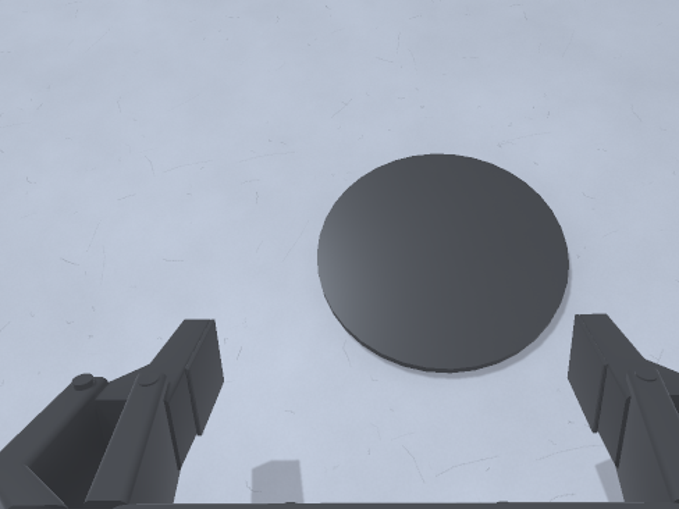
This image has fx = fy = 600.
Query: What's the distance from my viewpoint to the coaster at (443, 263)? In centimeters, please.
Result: 22.3 cm.
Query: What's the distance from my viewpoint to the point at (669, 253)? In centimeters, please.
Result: 22.1 cm.
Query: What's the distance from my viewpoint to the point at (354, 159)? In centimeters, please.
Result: 25.8 cm.
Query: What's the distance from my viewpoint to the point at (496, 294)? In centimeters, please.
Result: 21.4 cm.
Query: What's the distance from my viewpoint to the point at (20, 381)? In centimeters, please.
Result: 21.9 cm.
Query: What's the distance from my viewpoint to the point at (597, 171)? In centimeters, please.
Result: 24.3 cm.
